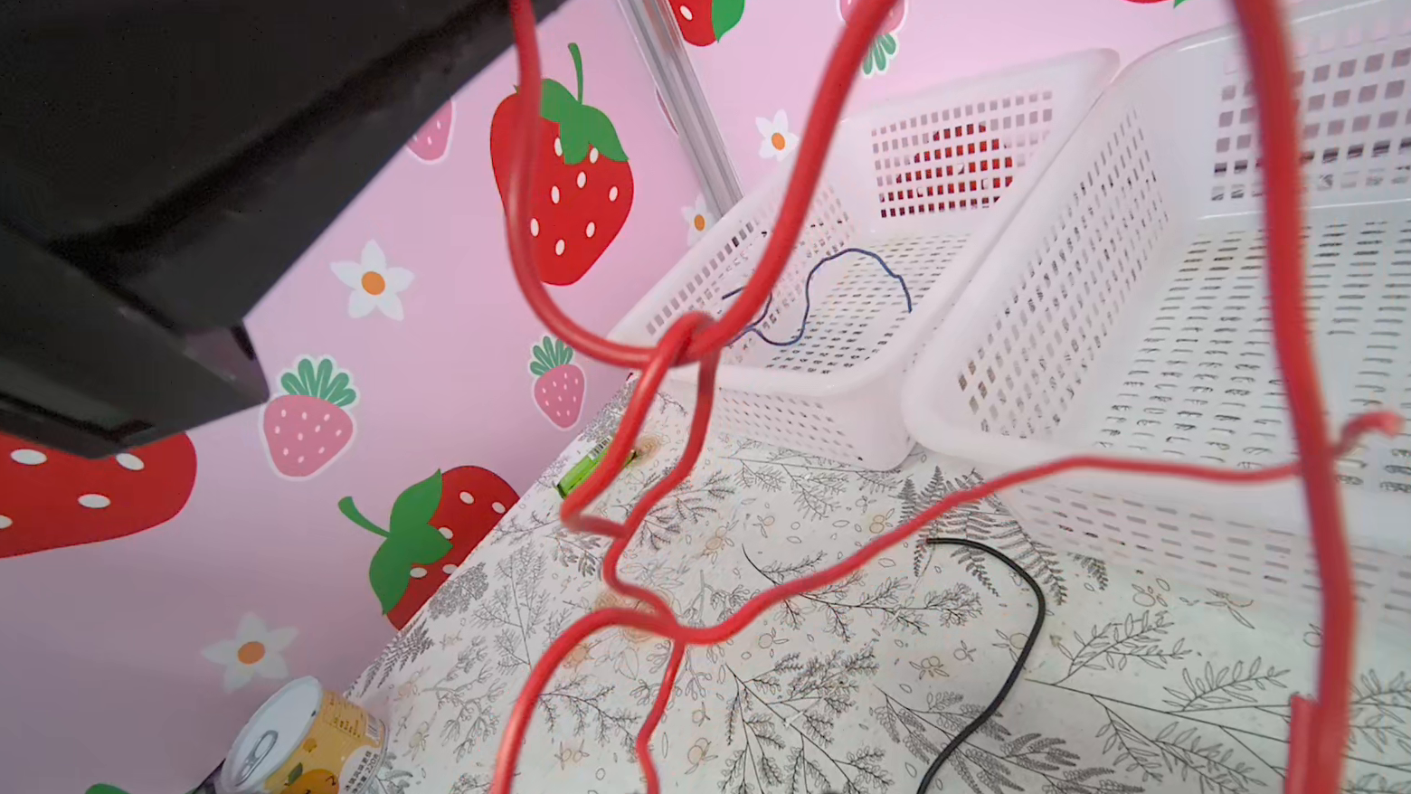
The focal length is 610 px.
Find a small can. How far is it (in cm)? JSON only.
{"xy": [303, 760], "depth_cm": 39.0}
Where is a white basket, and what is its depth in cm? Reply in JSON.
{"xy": [1105, 337], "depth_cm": 36.5}
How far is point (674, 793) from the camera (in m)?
0.315
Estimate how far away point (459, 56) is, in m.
0.082
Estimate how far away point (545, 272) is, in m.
0.647
